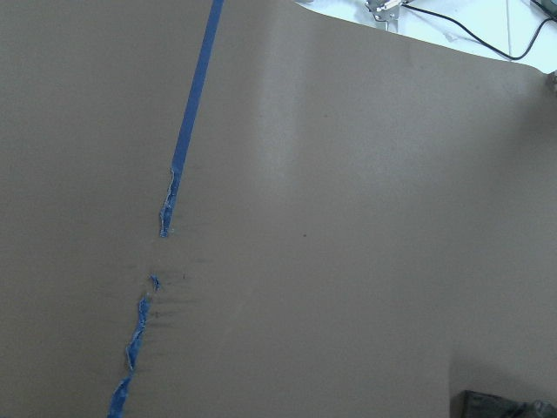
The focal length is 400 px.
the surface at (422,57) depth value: 419 mm
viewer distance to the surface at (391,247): 352 mm
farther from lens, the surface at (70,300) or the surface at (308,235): the surface at (308,235)
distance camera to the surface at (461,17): 589 mm
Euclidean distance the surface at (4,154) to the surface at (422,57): 395 mm
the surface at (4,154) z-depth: 315 mm
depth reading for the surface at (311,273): 333 mm
